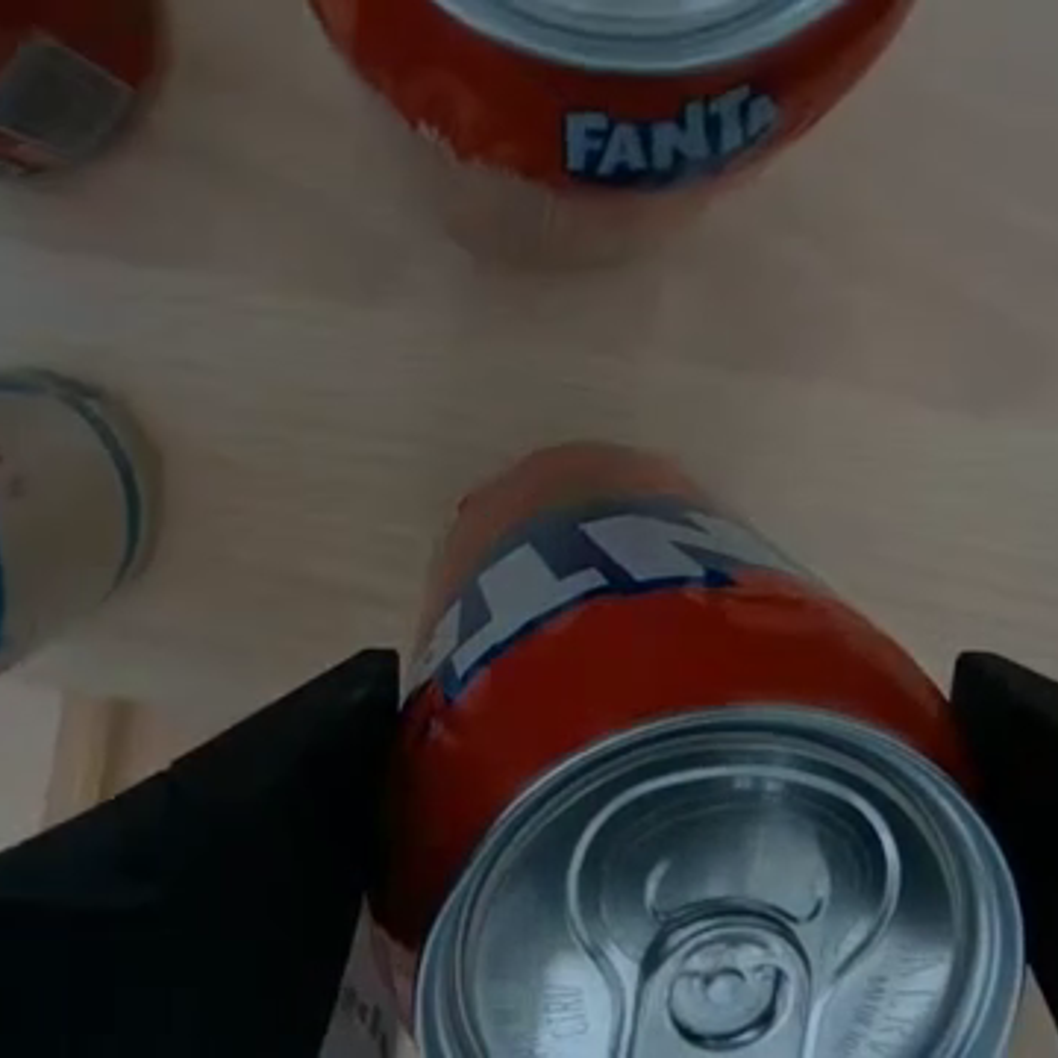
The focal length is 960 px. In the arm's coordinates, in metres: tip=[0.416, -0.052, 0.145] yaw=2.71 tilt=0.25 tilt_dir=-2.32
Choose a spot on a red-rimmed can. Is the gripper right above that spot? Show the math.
Red-rimmed can: at (680, 759)
Going straight down, the gripper lands at: (678, 703)
Gap right in the image ≈ -0.005 m
Gap up in the image ≈ 0.004 m
Image right, in the arm's axes = (cos(yaw), sin(yaw)) = (cos(2.71), sin(2.71)) = (-0.908, 0.418)
Image up, in the arm's axes = (-sin(yaw), cos(yaw)) = (-0.418, -0.908)
Move = gap right * image right + gap up * image up = -0.005 * (-0.908, 0.418) + 0.004 * (-0.418, -0.908) = (0.003, -0.006) m
Target = tip + move = (0.416, -0.052) + (0.003, -0.006) = (0.419, -0.058) m
Length of the move = sqrt(0.003^2 + (-0.006)^2) = 0.007 m
Lined up (within 0.02 m)? 0.007 < 0.02, so yes
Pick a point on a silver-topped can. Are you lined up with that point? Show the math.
Silver-topped can: at (739, 894)
Going straight down, the gripper lands at: (678, 703)
Gap right in the image ≈ 0.001 m
Gap up in the image ≈ -0.009 m
Image right, in the arm's axes = (cos(yaw), sin(yaw)) = (cos(2.71), sin(2.71)) = (-0.908, 0.418)
Image up, in the arm's axes = (-sin(yaw), cos(yaw)) = (-0.418, -0.908)
Move = gap right * image right + gap up * image up = 0.001 * (-0.908, 0.418) + (-0.009) * (-0.418, -0.908) = (0.003, 0.009) m
Target = tip + move = (0.416, -0.052) + (0.003, 0.009) = (0.419, -0.043) m
Length of the move = sqrt(0.003^2 + 0.009^2) = 0.009 m
Lined up (within 0.02 m)? 0.009 < 0.02, so yes
